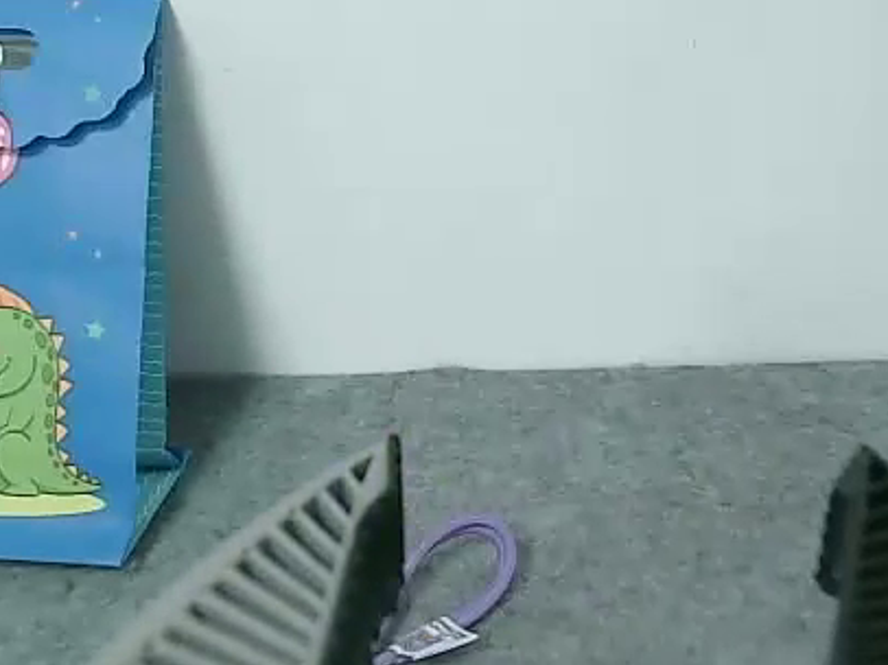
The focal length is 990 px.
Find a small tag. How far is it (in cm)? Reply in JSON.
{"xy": [438, 635], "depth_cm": 40.6}
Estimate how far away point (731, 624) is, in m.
0.40
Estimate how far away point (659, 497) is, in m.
0.46
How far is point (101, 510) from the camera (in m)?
0.45
